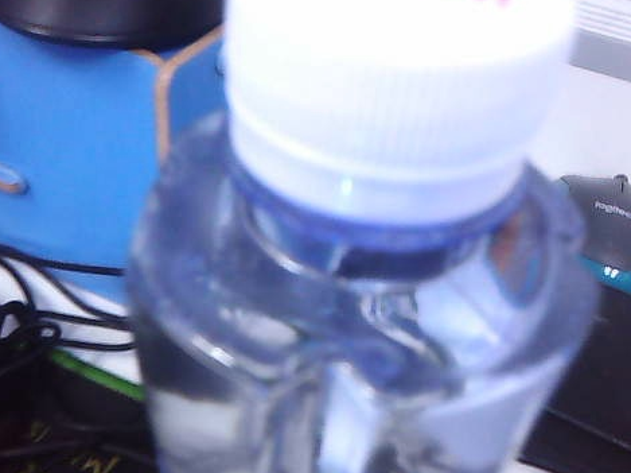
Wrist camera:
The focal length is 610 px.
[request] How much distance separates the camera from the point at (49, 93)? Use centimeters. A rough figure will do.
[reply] 20 cm
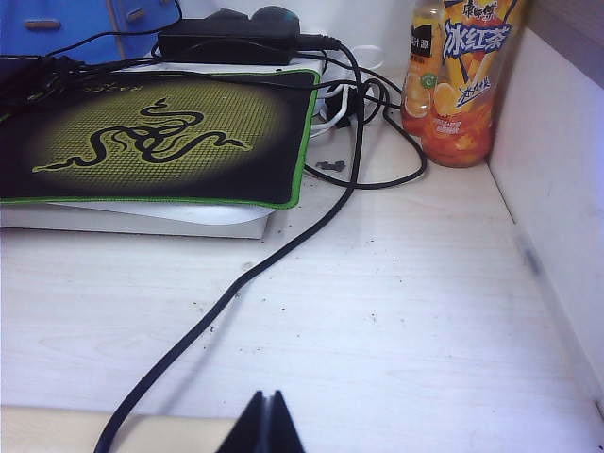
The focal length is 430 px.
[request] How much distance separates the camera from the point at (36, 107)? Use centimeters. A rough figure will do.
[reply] 41 cm
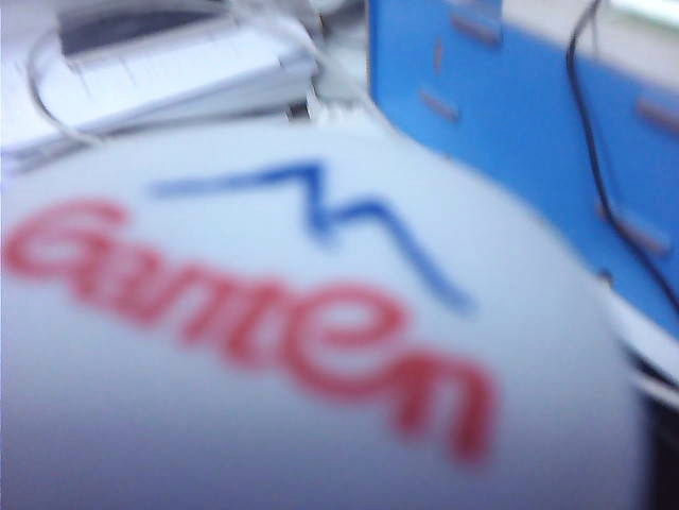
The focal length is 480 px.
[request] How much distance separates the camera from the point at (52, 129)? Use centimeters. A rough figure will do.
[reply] 40 cm
